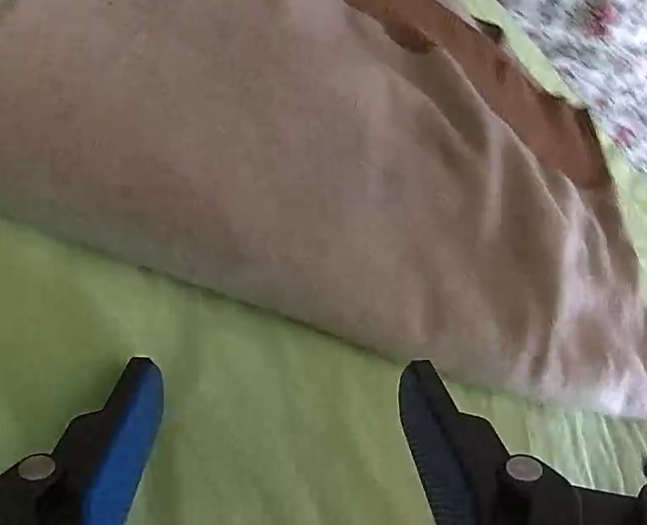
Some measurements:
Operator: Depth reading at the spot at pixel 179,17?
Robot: 15.9 cm
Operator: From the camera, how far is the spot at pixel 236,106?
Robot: 15.9 cm
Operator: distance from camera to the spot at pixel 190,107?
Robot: 14.7 cm
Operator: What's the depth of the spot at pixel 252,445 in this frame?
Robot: 12.1 cm
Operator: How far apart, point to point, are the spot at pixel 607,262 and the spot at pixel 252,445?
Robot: 34.4 cm
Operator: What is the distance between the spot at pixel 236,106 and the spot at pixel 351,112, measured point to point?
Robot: 5.5 cm
